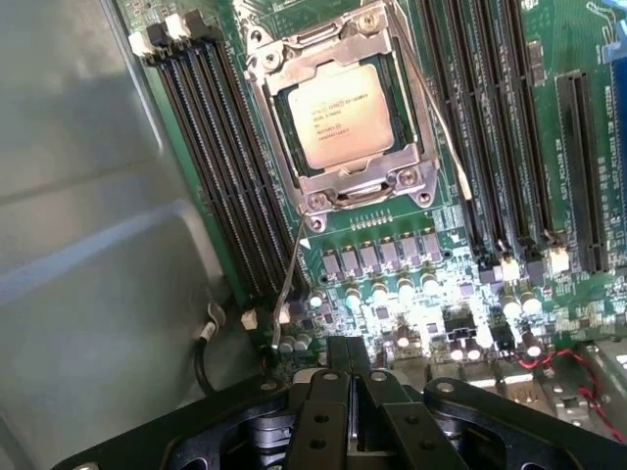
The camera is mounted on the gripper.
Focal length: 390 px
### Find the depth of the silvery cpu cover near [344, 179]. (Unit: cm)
~18cm

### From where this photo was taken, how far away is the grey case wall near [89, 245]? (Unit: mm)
~146mm

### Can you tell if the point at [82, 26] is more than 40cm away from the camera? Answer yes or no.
No

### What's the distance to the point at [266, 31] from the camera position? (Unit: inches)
~7in

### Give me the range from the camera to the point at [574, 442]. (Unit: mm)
~77mm

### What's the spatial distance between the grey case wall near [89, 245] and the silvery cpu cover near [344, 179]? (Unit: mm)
~112mm

